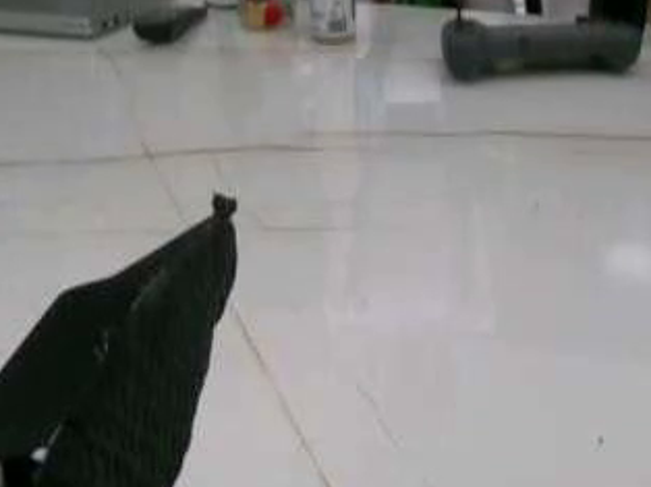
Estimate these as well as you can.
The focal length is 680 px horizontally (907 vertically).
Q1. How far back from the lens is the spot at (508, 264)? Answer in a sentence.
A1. The z-distance from the camera to the spot at (508, 264) is 393mm.

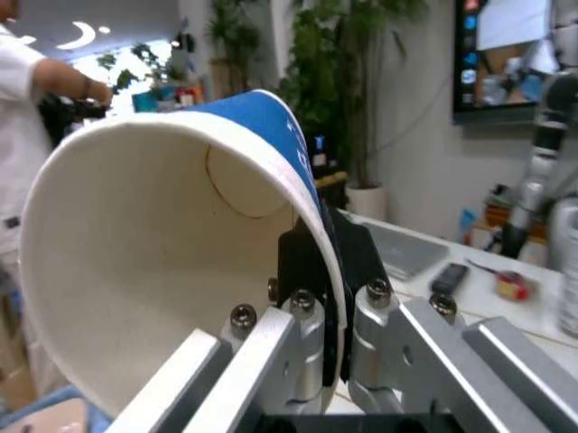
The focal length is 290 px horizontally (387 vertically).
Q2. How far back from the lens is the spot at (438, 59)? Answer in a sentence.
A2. The z-distance from the camera to the spot at (438, 59) is 2325mm.

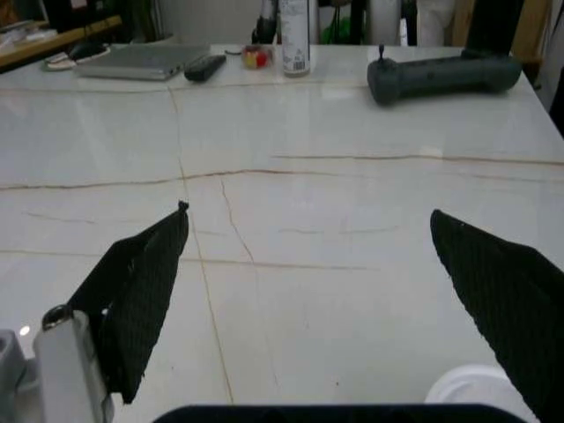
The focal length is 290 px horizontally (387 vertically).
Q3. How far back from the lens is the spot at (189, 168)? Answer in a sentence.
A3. The z-distance from the camera to the spot at (189, 168) is 362mm.

